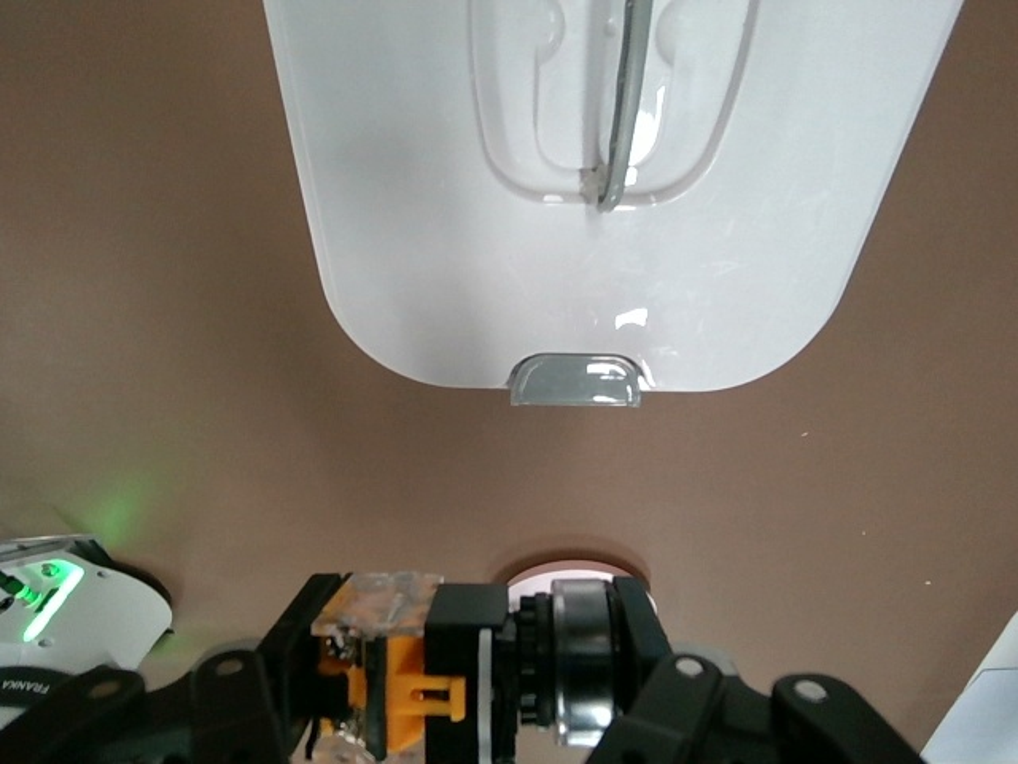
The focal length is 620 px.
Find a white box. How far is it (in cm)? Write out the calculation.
Position in the image: (460, 239)
Edge pixels: (303, 196), (883, 196)
Size in pixels = 883 - 303 = 580 px
Physical size ≈ 23.3 cm
Depth = focal length × physical size / size in pixels = 620 × 23.3 / 580 = 24.9 cm
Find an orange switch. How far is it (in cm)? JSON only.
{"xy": [403, 688], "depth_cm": 11.9}
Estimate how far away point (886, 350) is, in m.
0.47
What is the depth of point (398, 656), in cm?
12.0
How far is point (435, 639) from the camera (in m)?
0.12
